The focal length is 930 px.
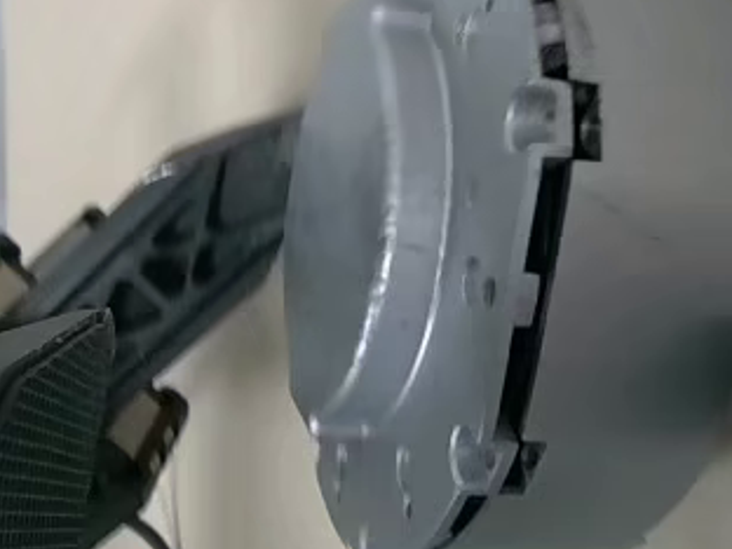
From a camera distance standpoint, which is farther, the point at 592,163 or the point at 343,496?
the point at 343,496

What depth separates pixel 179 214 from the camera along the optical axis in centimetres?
17.7

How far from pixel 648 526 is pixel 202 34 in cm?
21.6

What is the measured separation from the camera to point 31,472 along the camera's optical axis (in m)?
0.08

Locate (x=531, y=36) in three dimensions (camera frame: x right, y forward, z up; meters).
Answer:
(0.015, 0.083, 0.021)

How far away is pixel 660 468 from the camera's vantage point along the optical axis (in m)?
0.10

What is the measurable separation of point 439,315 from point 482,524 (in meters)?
0.02

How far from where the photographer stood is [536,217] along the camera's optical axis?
0.08 metres

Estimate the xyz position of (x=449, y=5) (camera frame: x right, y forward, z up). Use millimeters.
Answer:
(9, 101, 29)

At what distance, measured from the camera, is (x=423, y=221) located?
99mm

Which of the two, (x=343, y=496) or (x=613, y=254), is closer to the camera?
(x=613, y=254)

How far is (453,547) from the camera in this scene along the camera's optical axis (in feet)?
0.32

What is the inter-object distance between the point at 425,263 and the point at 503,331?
0.68 inches

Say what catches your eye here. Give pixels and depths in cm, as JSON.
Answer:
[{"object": "round grey-walled motor housing", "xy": [641, 259], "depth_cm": 8.7}]

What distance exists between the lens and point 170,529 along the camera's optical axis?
31.9cm

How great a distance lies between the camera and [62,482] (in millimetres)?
84
